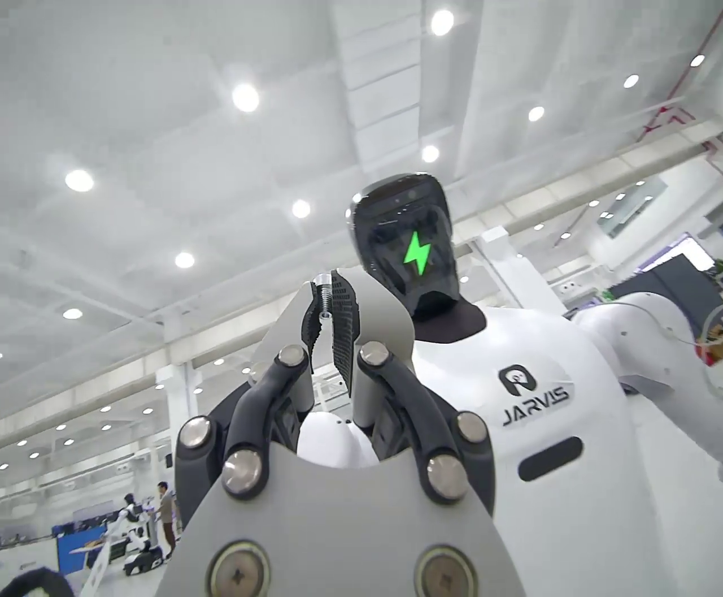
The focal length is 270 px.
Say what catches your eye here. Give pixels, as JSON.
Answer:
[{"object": "small silver screw", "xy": [323, 281]}]

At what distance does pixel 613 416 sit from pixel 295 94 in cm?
350.5

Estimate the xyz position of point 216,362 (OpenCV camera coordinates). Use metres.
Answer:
(-2.754, 1.512, 5.717)

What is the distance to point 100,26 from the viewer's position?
192.3 cm

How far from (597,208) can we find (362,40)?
19.226 feet

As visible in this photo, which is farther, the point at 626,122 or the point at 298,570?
the point at 626,122

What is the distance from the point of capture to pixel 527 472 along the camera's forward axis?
0.788 ft

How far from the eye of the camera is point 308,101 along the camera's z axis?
114.48 inches

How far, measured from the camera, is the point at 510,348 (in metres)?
0.296

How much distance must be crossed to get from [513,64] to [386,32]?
67.43 inches

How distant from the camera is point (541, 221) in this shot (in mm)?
4989

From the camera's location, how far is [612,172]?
4.473m

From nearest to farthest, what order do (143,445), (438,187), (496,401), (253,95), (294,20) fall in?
(496,401) → (438,187) → (294,20) → (253,95) → (143,445)

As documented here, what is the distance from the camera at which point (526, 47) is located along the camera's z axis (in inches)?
113.09

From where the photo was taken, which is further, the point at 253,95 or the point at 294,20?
the point at 253,95

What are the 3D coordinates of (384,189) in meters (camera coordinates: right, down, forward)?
(0.053, -0.146, 0.389)

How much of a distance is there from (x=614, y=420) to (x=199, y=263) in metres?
4.890

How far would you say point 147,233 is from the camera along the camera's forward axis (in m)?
3.617
